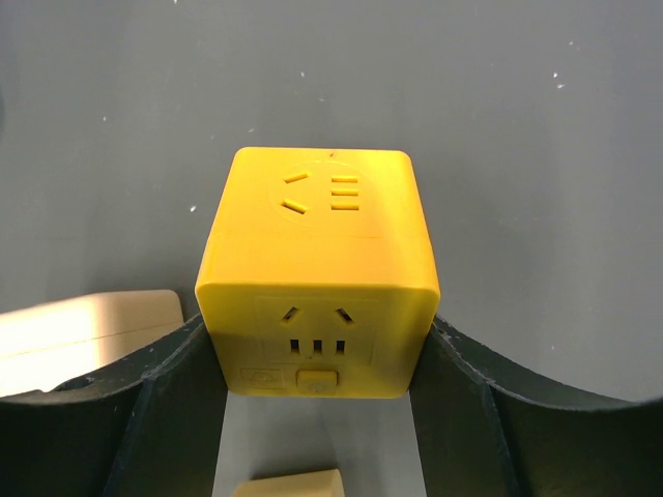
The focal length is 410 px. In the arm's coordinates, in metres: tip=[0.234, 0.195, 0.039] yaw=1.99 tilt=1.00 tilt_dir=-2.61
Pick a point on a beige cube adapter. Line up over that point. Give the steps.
Beige cube adapter: at (318, 481)
Spot straight below the gripper: (321, 306)
Gap right in the picture: about -0.005 m
Gap up in the picture: about -0.069 m
Picture right, in the arm's axes = (cos(yaw), sin(yaw)) = (cos(1.99), sin(1.99)) = (-0.407, 0.913)
Picture up, in the arm's axes = (-sin(yaw), cos(yaw)) = (-0.913, -0.407)
Move = gap right * picture right + gap up * picture up = -0.005 * (-0.407, 0.913) + (-0.069) * (-0.913, -0.407) = (0.065, 0.024) m
New position = tip + move = (0.234, 0.195) + (0.065, 0.024) = (0.299, 0.219) m
Distance to move = sqrt(0.065^2 + 0.024^2) = 0.069 m
Lined up already (within 0.02 m)? 0.069 >= 0.02, so no
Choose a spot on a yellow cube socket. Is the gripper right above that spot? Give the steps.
Yellow cube socket: at (318, 289)
Spot straight below the gripper: (321, 306)
Gap right in the picture: about 0.010 m
Gap up in the picture: about 0.005 m
Picture right, in the arm's axes = (cos(yaw), sin(yaw)) = (cos(1.99), sin(1.99)) = (-0.407, 0.913)
Picture up, in the arm's axes = (-sin(yaw), cos(yaw)) = (-0.913, -0.407)
Move = gap right * picture right + gap up * picture up = 0.010 * (-0.407, 0.913) + 0.005 * (-0.913, -0.407) = (-0.009, 0.007) m
New position = tip + move = (0.234, 0.195) + (-0.009, 0.007) = (0.225, 0.202) m
Distance to move = sqrt((-0.009)^2 + 0.007^2) = 0.011 m
Lined up (within 0.02 m)? 0.011 < 0.02, so yes
